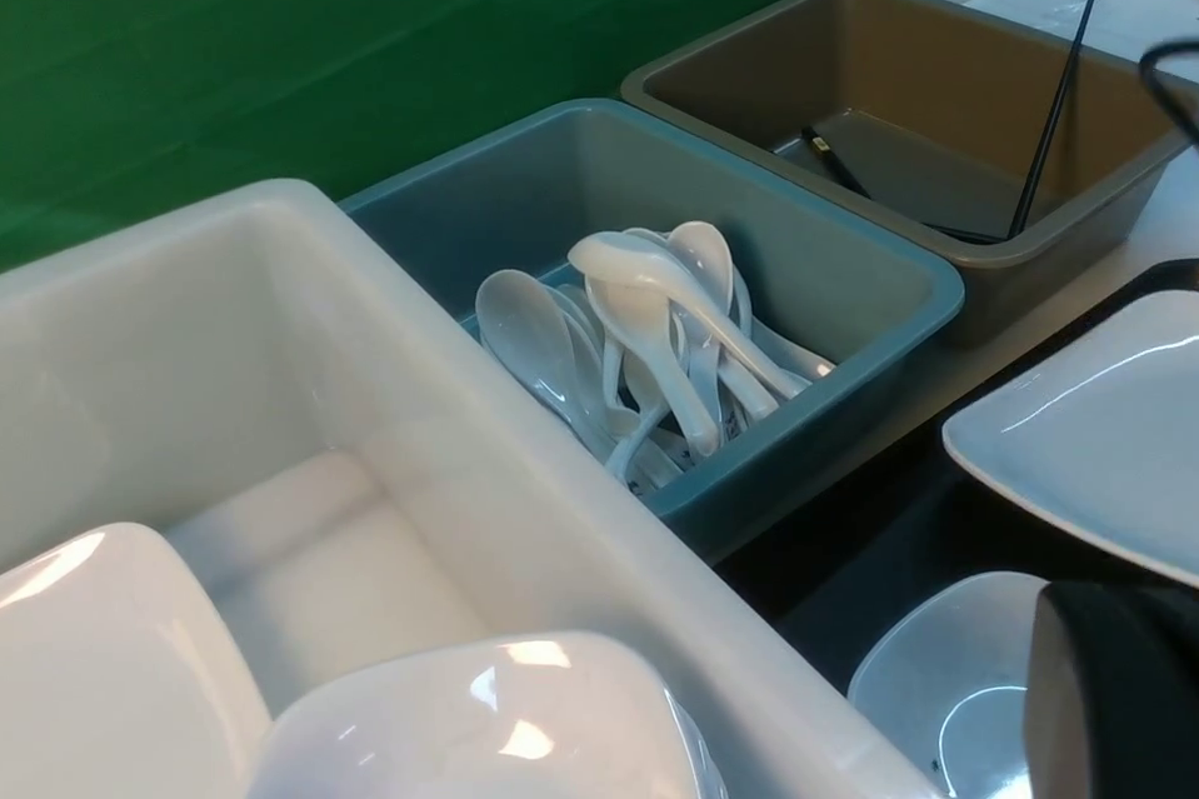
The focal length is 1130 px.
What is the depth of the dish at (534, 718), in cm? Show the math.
Real span ≈ 11.5 cm
Edge pixels: (280, 717), (687, 717)
Span in the image = 687 - 280 = 407 px
Depth = focal length * real span / span in the image = 1130 * 11.5 / 407 = 31.9 cm
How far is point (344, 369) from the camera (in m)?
0.544
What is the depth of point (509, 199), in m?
0.707
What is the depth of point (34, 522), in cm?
53.0
